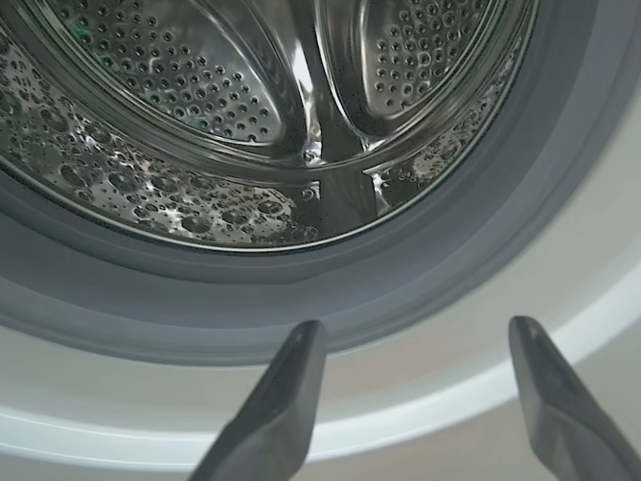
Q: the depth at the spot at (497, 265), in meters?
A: 0.221 m
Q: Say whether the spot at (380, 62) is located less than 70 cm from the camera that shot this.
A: yep
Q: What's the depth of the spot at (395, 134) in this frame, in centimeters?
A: 53.3 cm
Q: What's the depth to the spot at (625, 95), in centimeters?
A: 16.3 cm
